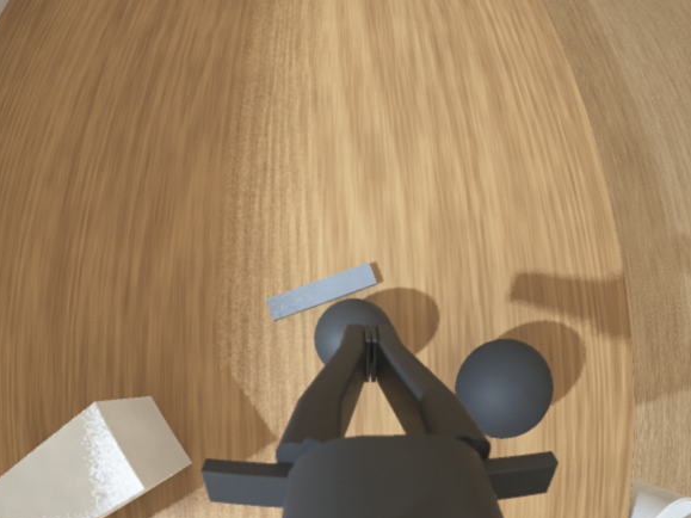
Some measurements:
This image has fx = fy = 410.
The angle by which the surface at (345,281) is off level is 0°.
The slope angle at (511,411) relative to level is 25°.
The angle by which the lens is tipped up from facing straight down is 15°.
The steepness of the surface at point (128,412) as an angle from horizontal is 90°.
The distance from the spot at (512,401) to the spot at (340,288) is 14.1 centimetres.
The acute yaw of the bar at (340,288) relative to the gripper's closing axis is 20°.
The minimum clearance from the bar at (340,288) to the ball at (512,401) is 8.3 centimetres.
